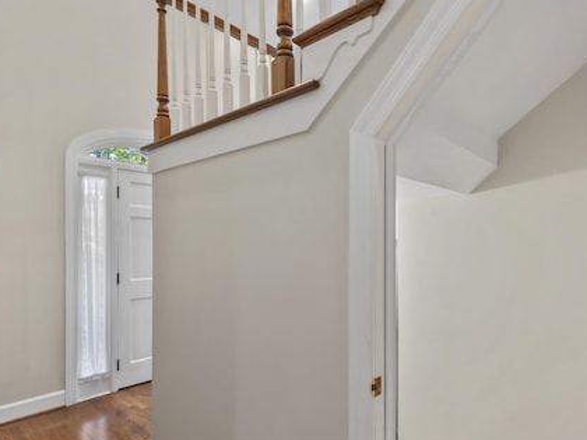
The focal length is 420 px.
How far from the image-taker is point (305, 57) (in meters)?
1.49

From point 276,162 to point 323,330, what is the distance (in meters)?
0.65

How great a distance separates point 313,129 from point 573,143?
3.55 feet

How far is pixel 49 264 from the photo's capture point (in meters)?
3.47

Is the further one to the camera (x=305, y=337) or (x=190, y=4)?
(x=190, y=4)

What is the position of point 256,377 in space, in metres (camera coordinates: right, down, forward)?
(-0.14, 0.63, 1.68)

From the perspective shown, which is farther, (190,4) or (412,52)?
(190,4)

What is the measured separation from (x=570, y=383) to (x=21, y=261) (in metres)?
3.62

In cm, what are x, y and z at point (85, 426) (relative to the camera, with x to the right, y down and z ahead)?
(-146, 148, 311)

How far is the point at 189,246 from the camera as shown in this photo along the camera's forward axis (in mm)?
2128

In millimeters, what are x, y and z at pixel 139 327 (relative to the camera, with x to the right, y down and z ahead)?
(-1417, 1011, 4055)

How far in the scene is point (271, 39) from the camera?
165 inches

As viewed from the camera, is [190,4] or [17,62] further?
[17,62]

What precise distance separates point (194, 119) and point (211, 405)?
139 cm

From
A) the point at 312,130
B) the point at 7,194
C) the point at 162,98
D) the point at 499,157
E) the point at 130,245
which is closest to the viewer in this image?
the point at 312,130

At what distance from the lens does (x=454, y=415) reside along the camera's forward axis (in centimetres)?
199

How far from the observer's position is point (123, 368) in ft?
12.9

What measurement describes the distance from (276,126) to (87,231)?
281 cm

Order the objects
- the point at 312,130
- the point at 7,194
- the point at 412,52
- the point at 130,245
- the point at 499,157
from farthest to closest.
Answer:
1. the point at 130,245
2. the point at 7,194
3. the point at 499,157
4. the point at 312,130
5. the point at 412,52

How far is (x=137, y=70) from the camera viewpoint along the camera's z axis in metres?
3.97

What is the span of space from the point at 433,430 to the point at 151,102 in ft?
11.5

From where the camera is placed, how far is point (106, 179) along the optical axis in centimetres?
394

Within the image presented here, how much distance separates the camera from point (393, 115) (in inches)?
47.7
